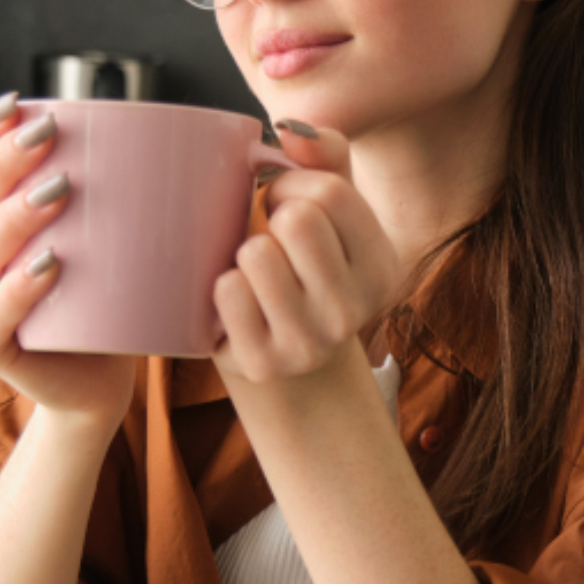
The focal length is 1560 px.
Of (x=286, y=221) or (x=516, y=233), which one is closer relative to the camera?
(x=286, y=221)

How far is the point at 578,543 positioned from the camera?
2.28 ft

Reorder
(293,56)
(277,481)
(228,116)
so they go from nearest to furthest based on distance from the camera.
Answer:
(228,116), (277,481), (293,56)

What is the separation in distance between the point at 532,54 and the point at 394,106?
0.54 feet

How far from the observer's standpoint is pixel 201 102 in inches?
97.7

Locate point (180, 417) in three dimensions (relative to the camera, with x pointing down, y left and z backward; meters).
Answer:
(0.07, 0.06, -0.89)

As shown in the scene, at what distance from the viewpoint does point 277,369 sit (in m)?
0.59

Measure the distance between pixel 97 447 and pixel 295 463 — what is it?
131 millimetres

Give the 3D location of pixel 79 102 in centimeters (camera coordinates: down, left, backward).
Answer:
(-7, 7, -55)

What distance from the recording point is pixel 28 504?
0.75m

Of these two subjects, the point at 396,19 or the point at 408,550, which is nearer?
the point at 408,550

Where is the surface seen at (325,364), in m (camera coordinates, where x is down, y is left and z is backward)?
(0.03, -0.01, -0.62)

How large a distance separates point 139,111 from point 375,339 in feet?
1.43

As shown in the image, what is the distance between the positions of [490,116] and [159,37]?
1.58m

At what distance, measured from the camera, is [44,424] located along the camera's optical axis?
0.73m

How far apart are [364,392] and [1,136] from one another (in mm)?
183

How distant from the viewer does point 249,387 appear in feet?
2.05

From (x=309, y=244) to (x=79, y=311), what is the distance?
86 millimetres

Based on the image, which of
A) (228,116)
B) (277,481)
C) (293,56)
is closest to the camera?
(228,116)

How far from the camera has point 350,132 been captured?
902 mm

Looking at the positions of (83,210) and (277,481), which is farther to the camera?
(277,481)

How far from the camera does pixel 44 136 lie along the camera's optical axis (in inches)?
21.4

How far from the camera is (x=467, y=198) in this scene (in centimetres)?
102
